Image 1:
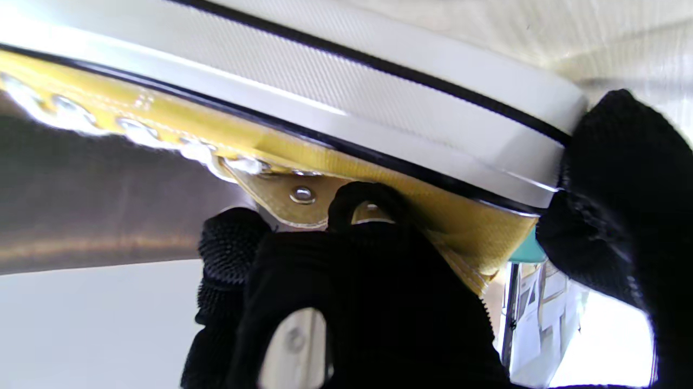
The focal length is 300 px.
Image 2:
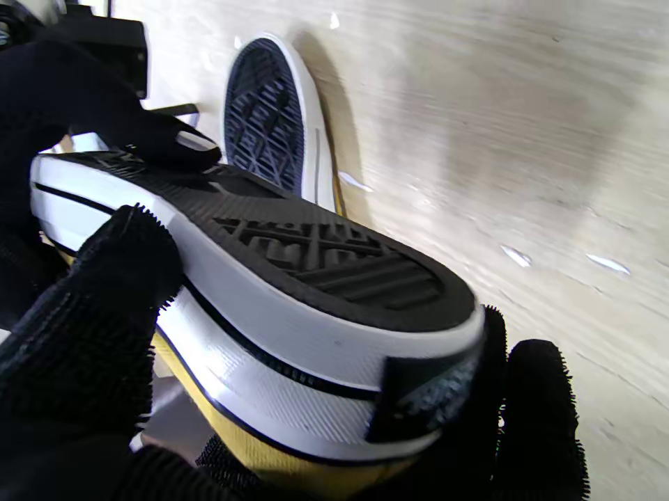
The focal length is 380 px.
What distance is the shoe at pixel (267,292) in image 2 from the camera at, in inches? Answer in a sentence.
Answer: The range from the camera to the shoe at pixel (267,292) in image 2 is 2.9 inches.
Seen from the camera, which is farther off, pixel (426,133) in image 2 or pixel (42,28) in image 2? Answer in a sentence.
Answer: Of pixel (426,133) in image 2 and pixel (42,28) in image 2, the more remote from the camera is pixel (426,133) in image 2.
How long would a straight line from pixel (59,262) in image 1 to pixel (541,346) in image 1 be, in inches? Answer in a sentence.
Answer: Pixel (59,262) in image 1 and pixel (541,346) in image 1 sit about 69.3 inches from each other.
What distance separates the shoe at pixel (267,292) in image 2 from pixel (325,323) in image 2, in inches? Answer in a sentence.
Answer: The 3D distance between the shoe at pixel (267,292) in image 2 and pixel (325,323) in image 2 comes to 0.5 inches.
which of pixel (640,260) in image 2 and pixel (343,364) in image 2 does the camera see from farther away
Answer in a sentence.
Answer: Of pixel (640,260) in image 2 and pixel (343,364) in image 2, the more distant from the viewpoint is pixel (640,260) in image 2.
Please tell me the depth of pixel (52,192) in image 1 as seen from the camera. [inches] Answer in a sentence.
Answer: As far as I can tell, pixel (52,192) in image 1 is 14.7 inches from the camera.
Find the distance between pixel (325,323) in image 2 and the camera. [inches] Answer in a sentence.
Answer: Pixel (325,323) in image 2 appears at a camera distance of 2.9 inches.
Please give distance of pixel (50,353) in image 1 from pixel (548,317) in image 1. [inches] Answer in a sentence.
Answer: Going straight from pixel (50,353) in image 1 to pixel (548,317) in image 1 covers 70.7 inches.
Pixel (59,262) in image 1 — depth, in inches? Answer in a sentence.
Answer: In camera coordinates, pixel (59,262) in image 1 has a depth of 14.8 inches.
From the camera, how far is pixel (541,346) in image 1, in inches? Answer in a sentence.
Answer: The distance from the camera to pixel (541,346) in image 1 is 55.1 inches.
